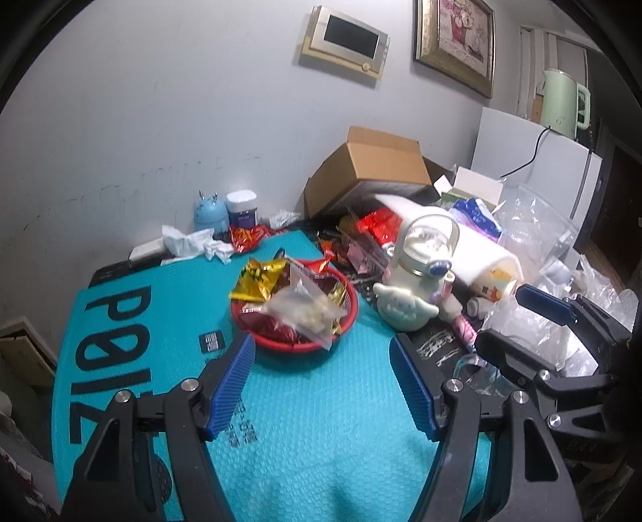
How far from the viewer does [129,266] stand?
457 mm

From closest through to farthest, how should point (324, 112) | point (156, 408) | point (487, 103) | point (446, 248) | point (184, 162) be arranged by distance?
point (156, 408) → point (446, 248) → point (184, 162) → point (324, 112) → point (487, 103)

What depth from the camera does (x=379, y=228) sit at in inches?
19.08

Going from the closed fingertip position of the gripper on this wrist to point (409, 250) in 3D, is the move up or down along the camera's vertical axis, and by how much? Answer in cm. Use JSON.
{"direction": "up", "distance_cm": 6.3}

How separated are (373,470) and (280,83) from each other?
28.16 inches

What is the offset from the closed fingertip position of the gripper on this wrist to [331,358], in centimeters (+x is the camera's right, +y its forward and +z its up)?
(1.6, 20.0, -8.6)

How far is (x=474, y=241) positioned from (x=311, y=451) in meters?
0.380

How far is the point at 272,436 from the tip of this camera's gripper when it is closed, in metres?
0.196

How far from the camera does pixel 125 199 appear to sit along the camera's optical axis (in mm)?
421

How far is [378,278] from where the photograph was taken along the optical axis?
0.477m

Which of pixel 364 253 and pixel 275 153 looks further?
pixel 275 153

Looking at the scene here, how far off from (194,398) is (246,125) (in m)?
0.569

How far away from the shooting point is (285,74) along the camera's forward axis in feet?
1.417

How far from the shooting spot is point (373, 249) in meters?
0.469

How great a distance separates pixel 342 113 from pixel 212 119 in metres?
0.330

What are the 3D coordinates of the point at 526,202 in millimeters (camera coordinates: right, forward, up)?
(450, 379, 151)

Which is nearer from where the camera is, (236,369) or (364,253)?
(236,369)

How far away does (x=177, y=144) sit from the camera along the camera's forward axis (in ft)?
1.392

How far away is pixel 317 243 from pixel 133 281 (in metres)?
0.421

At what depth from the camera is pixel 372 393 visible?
288mm

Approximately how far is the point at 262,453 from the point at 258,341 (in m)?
0.137

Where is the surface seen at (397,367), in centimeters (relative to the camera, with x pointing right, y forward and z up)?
(3.5, 10.2, -4.3)

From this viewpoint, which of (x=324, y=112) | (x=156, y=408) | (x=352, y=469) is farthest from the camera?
(x=324, y=112)

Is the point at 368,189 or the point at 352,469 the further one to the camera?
the point at 368,189

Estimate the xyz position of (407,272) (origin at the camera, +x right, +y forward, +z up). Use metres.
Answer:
(0.119, 0.322, -0.002)

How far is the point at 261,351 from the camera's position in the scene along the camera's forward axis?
33.3 centimetres

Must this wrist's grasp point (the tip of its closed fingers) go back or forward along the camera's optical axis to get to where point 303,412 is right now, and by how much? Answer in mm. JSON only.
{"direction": "forward", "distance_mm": 134}
